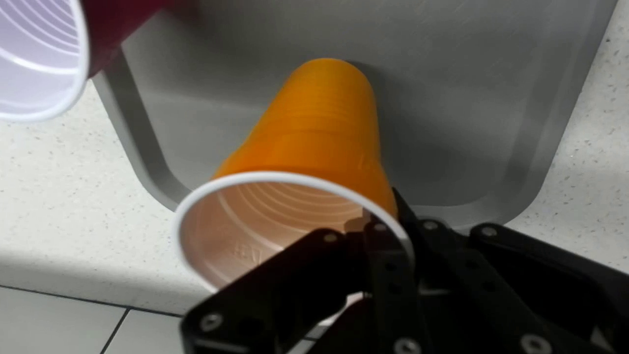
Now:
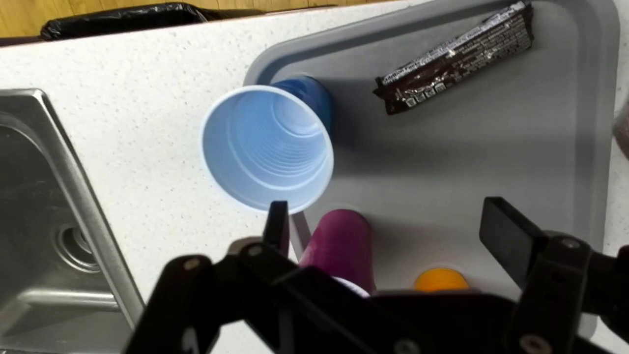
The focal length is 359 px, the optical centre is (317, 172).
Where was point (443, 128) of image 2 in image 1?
out of view
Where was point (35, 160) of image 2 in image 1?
out of view
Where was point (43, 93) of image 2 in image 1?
out of view
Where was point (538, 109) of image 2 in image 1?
out of view
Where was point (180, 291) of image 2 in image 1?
on the gripper
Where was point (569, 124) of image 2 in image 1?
out of view
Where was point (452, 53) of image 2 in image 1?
out of view
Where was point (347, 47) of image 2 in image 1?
out of view
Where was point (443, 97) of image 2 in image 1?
out of view
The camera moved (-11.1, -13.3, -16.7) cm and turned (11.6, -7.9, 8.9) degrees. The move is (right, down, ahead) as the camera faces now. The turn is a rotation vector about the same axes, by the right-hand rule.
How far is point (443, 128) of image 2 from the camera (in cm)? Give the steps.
Same point in image 1: out of view, so can't triangulate
Depth ≈ 33.2 cm
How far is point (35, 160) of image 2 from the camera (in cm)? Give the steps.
Same point in image 1: out of view, so can't triangulate
Depth ≈ 58.8 cm
